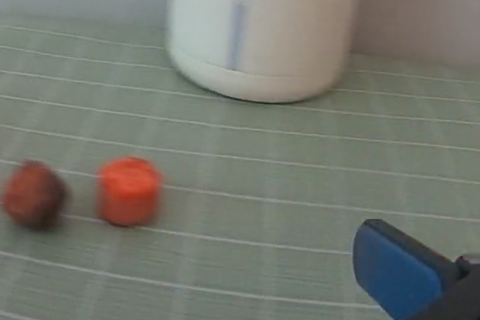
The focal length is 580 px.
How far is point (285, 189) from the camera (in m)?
0.303
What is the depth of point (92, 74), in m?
0.407
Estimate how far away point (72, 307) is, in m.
0.224
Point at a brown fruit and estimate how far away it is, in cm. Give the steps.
Pixel: (35, 193)
Opposite edges: (13, 220), (56, 173)
Span in pixels = √((56 - 13)² + (220 - 173)²) = 64 px
Real span ≈ 2.9 cm
Depth = focal length × real span / span in pixels = 580 × 2.9 / 64 = 26.3 cm
